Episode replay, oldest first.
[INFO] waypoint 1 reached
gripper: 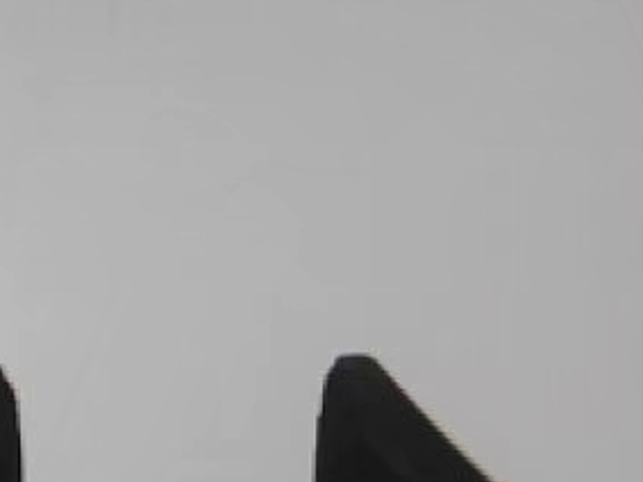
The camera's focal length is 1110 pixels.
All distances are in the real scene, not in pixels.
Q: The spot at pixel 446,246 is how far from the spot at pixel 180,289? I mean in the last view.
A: About 94 mm.
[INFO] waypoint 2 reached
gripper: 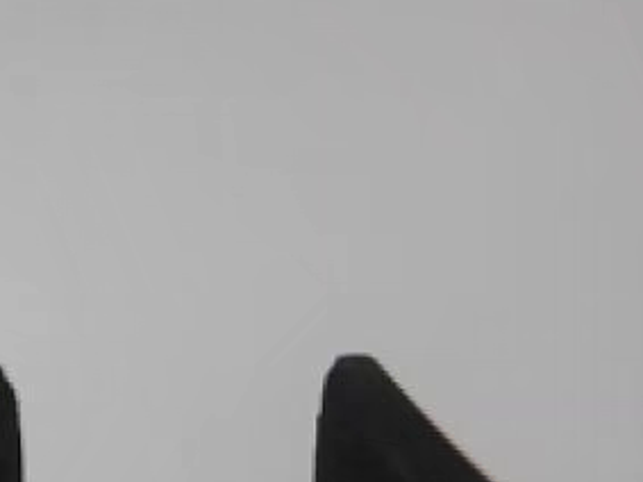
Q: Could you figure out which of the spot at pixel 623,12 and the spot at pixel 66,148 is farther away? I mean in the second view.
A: The spot at pixel 623,12.
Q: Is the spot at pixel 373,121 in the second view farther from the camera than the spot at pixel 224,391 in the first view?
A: Yes.
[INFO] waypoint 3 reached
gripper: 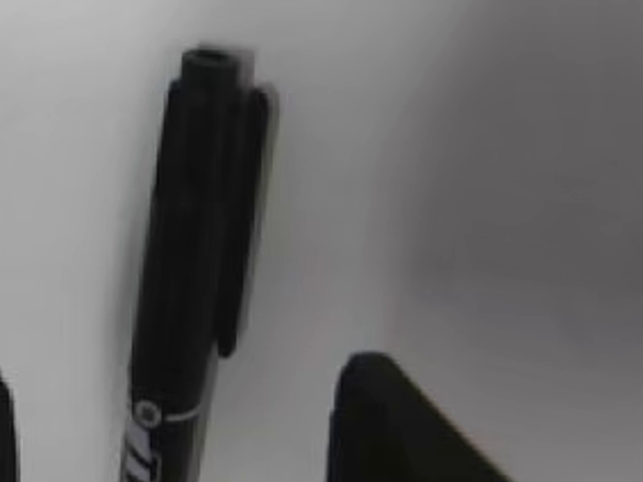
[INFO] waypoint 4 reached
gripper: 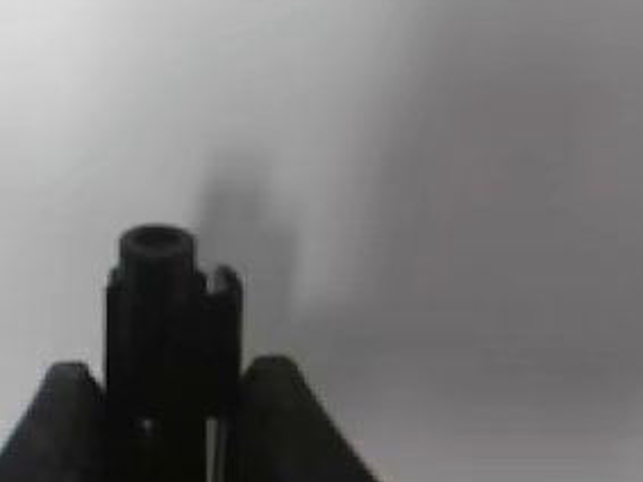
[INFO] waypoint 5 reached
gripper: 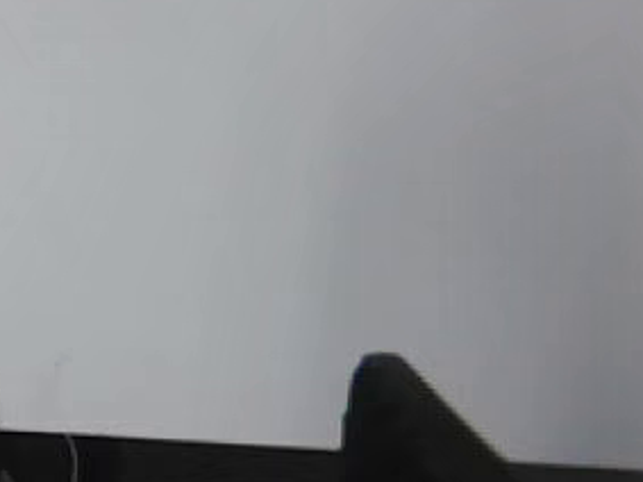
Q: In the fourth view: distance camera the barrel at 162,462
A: About 112 mm.
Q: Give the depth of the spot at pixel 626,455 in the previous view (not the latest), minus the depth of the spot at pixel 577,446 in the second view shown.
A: -210 mm.
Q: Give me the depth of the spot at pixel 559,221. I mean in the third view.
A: About 152 mm.
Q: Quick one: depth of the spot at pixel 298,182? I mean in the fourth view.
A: About 134 mm.
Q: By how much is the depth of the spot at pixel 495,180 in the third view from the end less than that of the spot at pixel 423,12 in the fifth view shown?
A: 189 mm.
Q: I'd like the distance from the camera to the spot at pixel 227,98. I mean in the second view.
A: About 409 mm.
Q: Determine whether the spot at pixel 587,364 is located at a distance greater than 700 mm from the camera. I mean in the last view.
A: No.
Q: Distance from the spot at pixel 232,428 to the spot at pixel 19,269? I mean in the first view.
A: About 88 mm.
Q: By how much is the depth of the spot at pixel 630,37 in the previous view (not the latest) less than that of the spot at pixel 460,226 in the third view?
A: 21 mm.
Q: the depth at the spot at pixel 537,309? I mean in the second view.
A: About 386 mm.
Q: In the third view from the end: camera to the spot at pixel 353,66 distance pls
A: About 142 mm.
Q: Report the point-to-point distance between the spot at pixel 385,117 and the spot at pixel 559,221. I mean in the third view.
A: About 27 mm.
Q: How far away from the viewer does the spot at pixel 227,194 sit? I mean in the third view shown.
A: About 140 mm.
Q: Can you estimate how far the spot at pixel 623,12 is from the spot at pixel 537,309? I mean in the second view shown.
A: About 144 mm.
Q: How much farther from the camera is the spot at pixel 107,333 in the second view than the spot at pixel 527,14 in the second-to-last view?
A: 227 mm.
